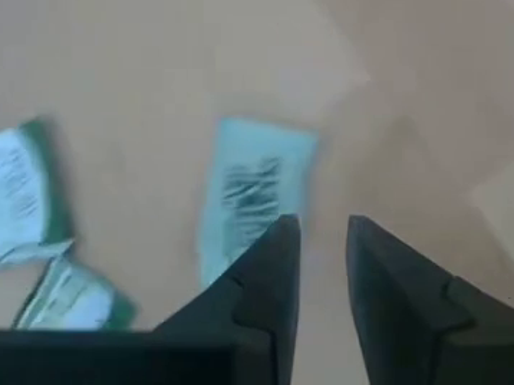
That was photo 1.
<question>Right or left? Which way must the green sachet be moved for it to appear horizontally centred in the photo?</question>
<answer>right</answer>
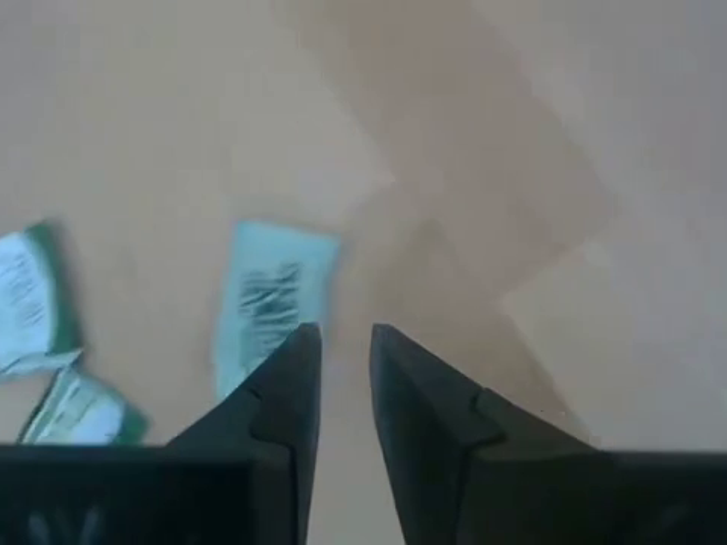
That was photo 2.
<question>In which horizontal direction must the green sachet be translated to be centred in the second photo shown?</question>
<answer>right</answer>
